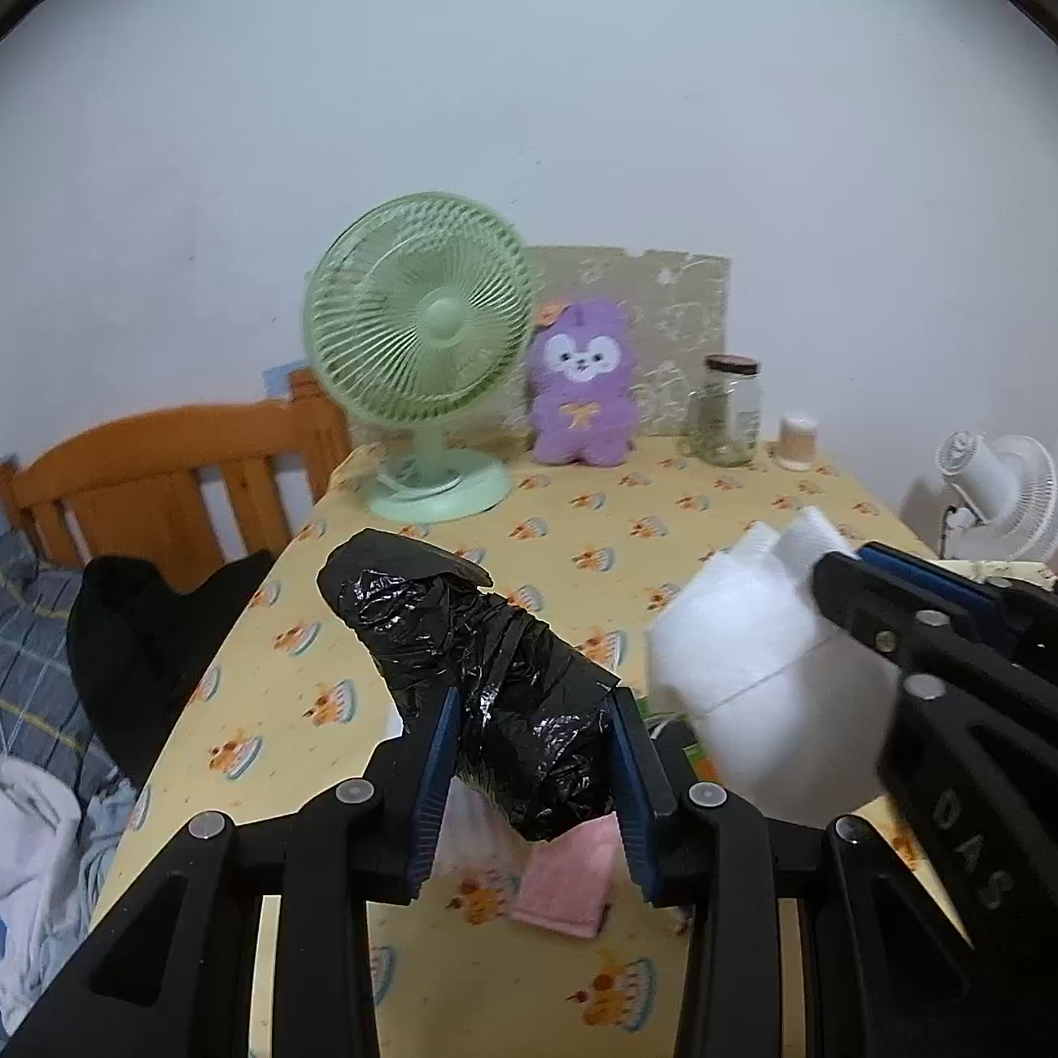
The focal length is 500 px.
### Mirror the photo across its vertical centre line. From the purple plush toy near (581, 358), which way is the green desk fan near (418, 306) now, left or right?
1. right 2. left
1.

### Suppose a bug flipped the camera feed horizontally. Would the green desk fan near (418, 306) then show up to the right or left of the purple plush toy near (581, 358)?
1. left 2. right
2.

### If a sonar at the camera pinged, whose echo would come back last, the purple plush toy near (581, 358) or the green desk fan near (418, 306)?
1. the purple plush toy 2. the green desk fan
1.

